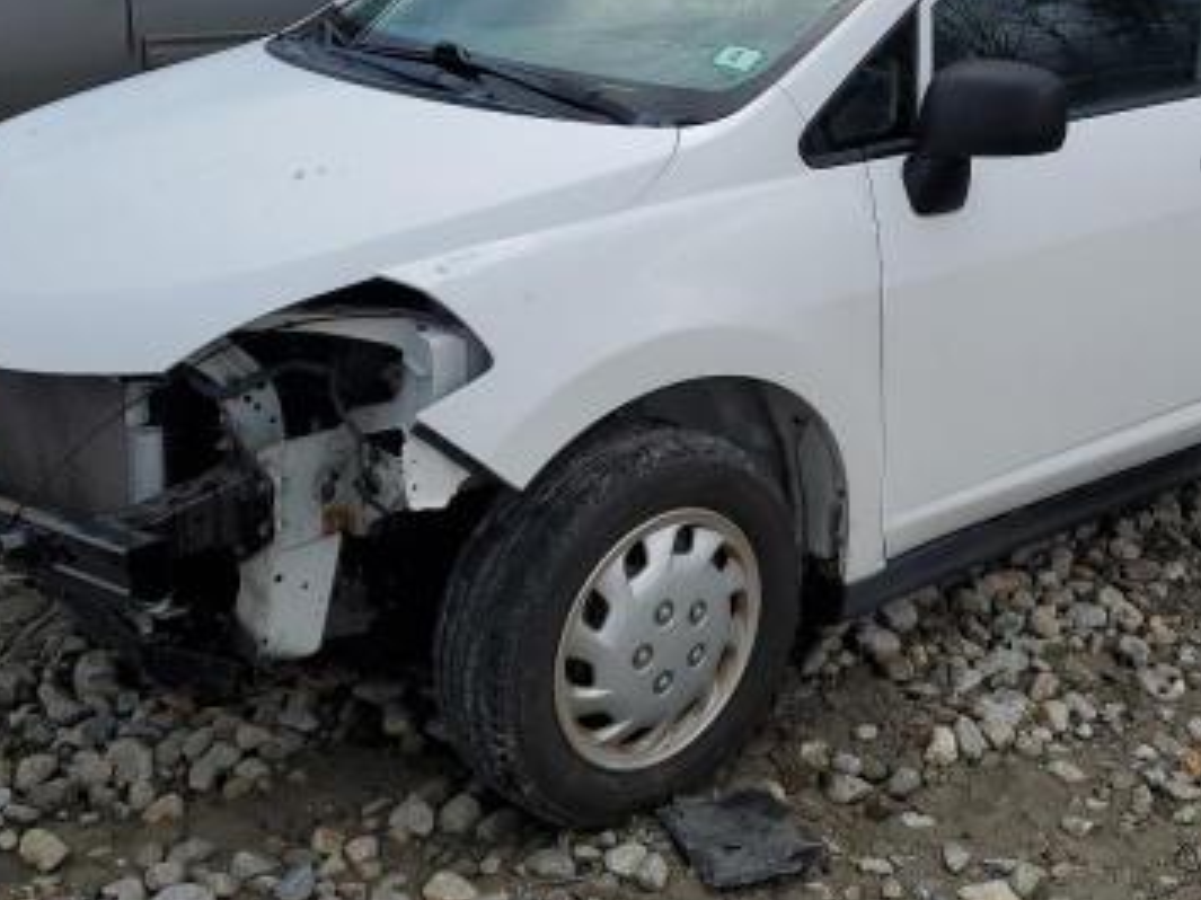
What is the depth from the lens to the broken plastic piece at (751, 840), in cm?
304.9
